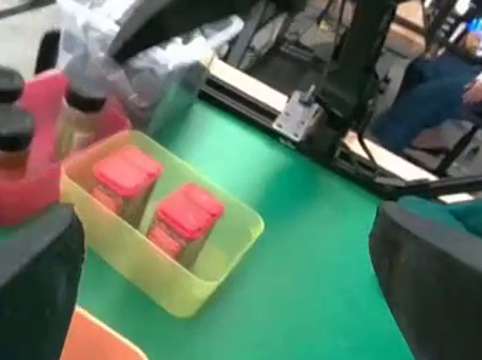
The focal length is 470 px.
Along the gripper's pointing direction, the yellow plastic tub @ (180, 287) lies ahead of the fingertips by 9.7 inches.
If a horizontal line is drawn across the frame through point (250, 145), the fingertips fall below it.
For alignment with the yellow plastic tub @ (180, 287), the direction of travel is left.
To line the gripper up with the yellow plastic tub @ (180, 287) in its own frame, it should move 0.5 inches to the left and 8.0 inches down.
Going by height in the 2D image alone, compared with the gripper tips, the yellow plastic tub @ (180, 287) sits lower.
